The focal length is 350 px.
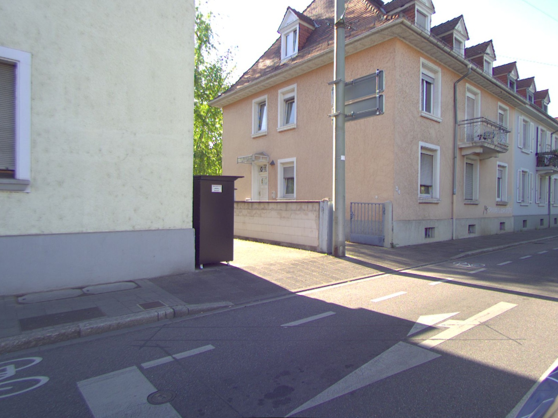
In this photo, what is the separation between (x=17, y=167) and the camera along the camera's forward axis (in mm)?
5371

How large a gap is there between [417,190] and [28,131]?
12.0m

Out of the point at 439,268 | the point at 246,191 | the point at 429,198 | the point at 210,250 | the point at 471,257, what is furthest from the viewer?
the point at 246,191

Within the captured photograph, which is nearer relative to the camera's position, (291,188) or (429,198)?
(429,198)

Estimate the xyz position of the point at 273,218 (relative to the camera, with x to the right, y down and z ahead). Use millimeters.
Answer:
(-190, 318, 11814)

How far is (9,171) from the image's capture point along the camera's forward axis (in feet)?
17.7

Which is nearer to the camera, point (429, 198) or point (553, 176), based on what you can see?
point (429, 198)

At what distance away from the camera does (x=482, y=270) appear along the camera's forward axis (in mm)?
8243

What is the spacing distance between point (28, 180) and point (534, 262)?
471 inches

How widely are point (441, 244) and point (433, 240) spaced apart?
1166 millimetres

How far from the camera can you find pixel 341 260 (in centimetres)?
890

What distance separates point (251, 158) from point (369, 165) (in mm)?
6321

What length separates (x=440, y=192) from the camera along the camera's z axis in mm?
14260

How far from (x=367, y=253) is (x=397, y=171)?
3.52 metres

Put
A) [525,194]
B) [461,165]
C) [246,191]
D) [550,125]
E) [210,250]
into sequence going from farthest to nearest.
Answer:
[550,125] → [525,194] → [246,191] → [461,165] → [210,250]

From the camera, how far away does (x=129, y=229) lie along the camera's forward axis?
21.0 ft

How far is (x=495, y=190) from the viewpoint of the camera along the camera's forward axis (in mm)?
18135

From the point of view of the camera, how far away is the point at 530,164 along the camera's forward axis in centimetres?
2208

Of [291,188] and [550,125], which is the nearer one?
[291,188]

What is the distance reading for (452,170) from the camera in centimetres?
1494

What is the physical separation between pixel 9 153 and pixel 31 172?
423mm

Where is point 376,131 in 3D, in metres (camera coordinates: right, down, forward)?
(3.58, -2.74, 12.63)

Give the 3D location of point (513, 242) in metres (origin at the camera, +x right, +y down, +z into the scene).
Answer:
(9.57, 1.32, 14.12)
